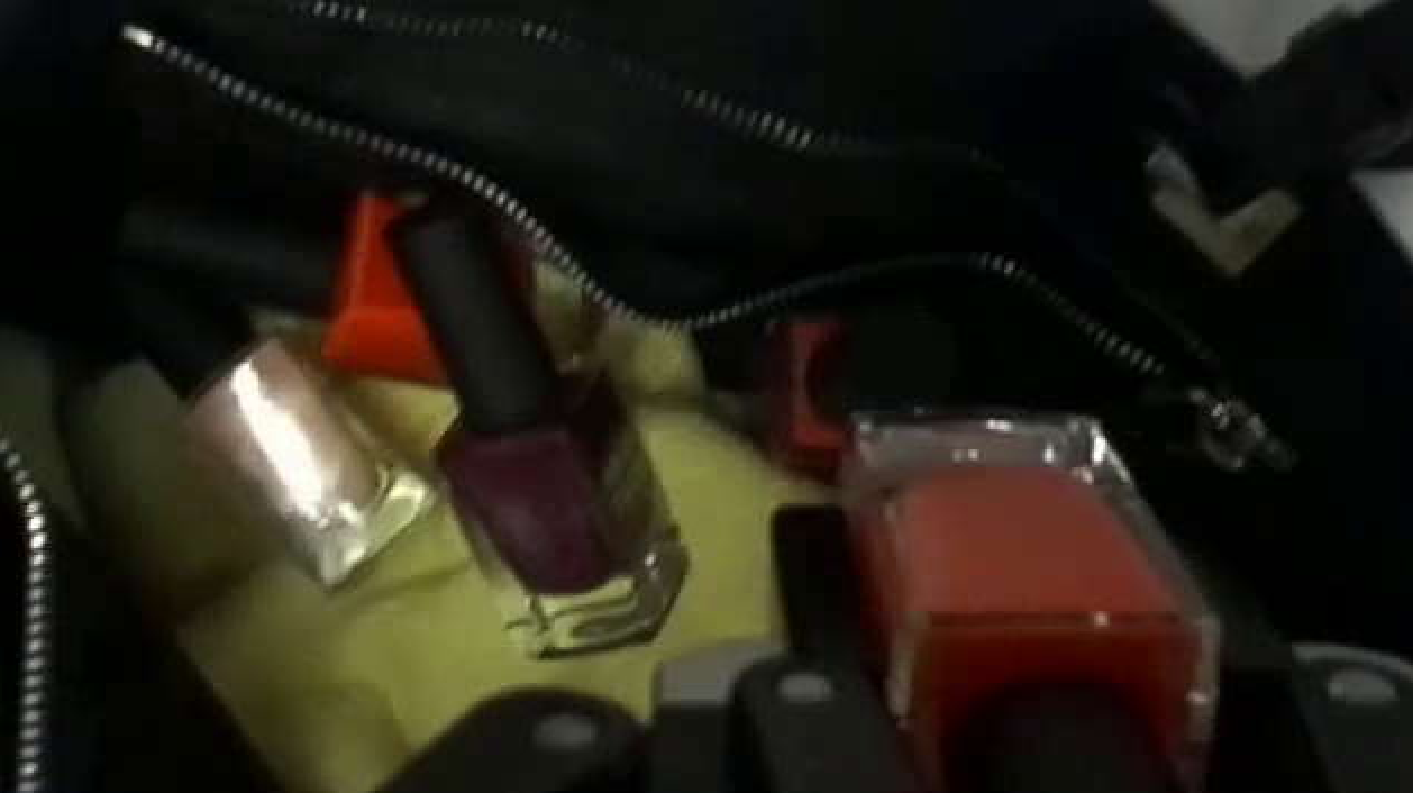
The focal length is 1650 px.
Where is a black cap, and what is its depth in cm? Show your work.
Position in the image: (445, 239)
Opposite edges: (432, 205), (522, 428)
Size in pixels = sqrt((522 - 432)^2 + (428 - 205)^2) = 240 px
Real size ≈ 3.8 cm
Distance = focal length * real size / size in pixels = 1650 * 3.8 / 240 = 26.1 cm
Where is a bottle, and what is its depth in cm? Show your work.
Position in the image: (547, 463)
Opposite edges: (435, 204), (620, 646)
Size in pixels = sqrt((620 - 435)^2 + (646 - 204)^2) = 479 px
Real size ≈ 8.2 cm
Distance = focal length * real size / size in pixels = 1650 * 8.2 / 479 = 28.2 cm
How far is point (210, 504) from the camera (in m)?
0.304
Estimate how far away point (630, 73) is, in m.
0.253
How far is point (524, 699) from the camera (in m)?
0.122
